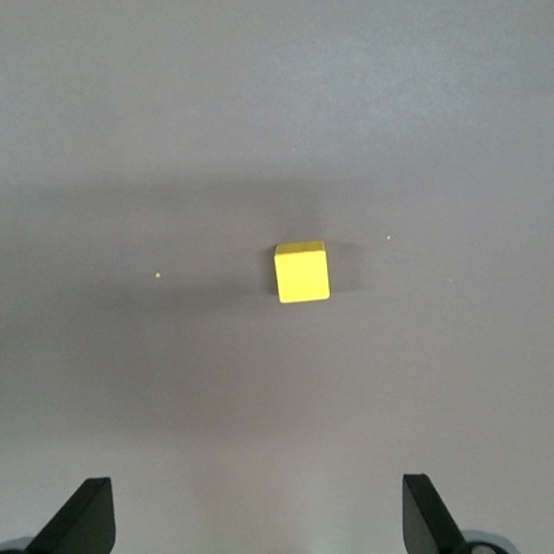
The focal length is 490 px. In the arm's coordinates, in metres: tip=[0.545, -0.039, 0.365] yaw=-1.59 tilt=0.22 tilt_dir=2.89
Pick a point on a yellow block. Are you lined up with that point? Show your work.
Yellow block: at (301, 263)
Spot straight below the gripper: (293, 258)
Error right in the image ~ 0.007 m
Error up in the image ~ -0.005 m
Image right, in the arm's axes = (cos(yaw), sin(yaw)) = (cos(-1.59), sin(-1.59)) = (-0.019, -1.000)
Image up, in the arm's axes = (-sin(yaw), cos(yaw)) = (1.000, -0.019)
Move = error right * image right + error up * image up = 0.007 * (-0.019, -1.000) + (-0.005) * (1.000, -0.019) = (-0.005, -0.007) m
Target = tip + move = (0.545, -0.039) + (-0.005, -0.007) = (0.540, -0.046) m
Distance to move = sqrt((-0.005)**2 + (-0.007)**2) = 0.009 m
Lined up (within 0.02 m)? 0.009 < 0.02, so yes
